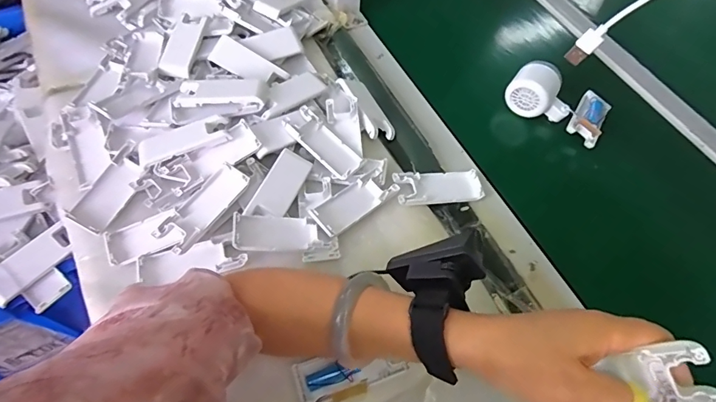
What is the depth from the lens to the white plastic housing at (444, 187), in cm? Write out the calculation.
Edges: (398, 196), (484, 192)
True span parallel to the image plane ~ 10.0 cm
Apparent span = sqrt((484 - 398)**2 + (196 - 192)**2) = 86 px
Focal length ~ 430 px
Distance = focal length * true span / apparent span = 430 * 10.0 / 86 = 50.0 cm
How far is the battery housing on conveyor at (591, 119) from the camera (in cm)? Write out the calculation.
Edges: (605, 101), (583, 144)
True span parallel to the image plane ~ 6.6 cm
Apparent span = sqrt((605 - 583)**2 + (144 - 101)**2) = 48 px
Distance = focal length * true span / apparent span = 430 * 6.6 / 48 = 59.1 cm
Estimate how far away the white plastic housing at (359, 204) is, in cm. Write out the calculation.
Edges: (324, 231), (397, 185)
True span parallel to the image plane ~ 9.4 cm
Apparent span = sqrt((397 - 324)**2 + (231 - 185)**2) = 86 px
Distance = focal length * true span / apparent span = 430 * 9.4 / 86 = 47.0 cm
